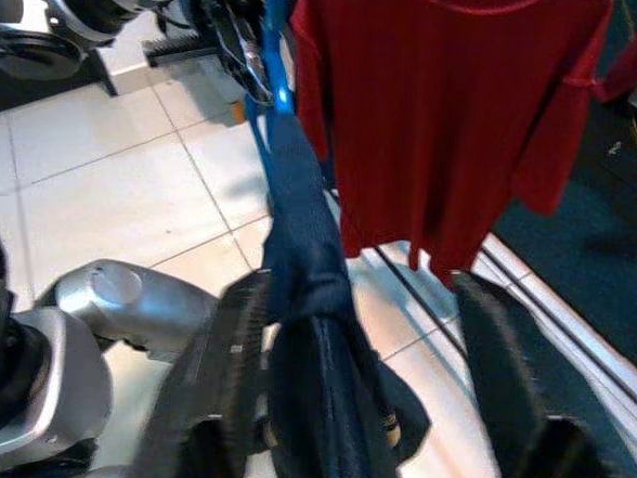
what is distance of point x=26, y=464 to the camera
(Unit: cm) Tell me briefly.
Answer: Point x=26, y=464 sits 34.3 cm from the camera.
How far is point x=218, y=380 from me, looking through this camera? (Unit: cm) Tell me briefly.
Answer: The estimated depth of point x=218, y=380 from the camera is 7.6 cm.
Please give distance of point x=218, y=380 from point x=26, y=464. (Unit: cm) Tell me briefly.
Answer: From point x=218, y=380 to point x=26, y=464 it is 36.8 cm.
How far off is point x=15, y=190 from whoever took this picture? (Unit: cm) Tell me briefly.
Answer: From the lens, point x=15, y=190 is about 129.7 cm away.
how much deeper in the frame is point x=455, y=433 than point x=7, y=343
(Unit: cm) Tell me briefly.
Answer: The range offset of point x=455, y=433 beyond point x=7, y=343 is 50.3 cm.
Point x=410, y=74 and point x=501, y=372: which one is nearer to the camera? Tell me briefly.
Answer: Comparing point x=410, y=74 and point x=501, y=372, the smaller distance from the camera belongs to point x=501, y=372.
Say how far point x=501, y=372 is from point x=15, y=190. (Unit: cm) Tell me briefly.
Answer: Taking depth into account, point x=501, y=372 and point x=15, y=190 are 154.2 cm apart.
